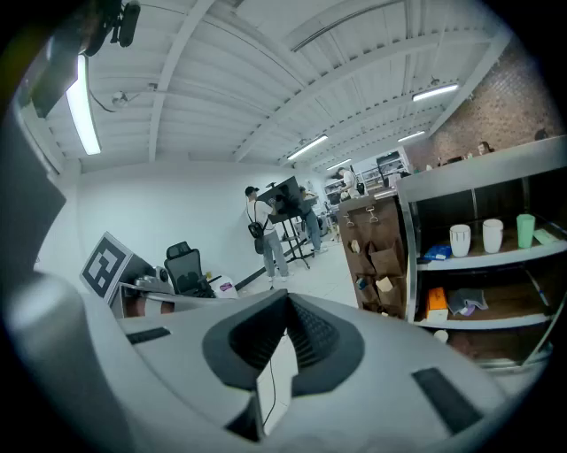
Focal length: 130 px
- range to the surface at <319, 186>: 191.8 in
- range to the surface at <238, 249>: 103.9 in
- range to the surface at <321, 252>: 116.2 in
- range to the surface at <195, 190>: 87.2 in
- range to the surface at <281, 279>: 91.7 in
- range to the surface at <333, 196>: 187.0 in
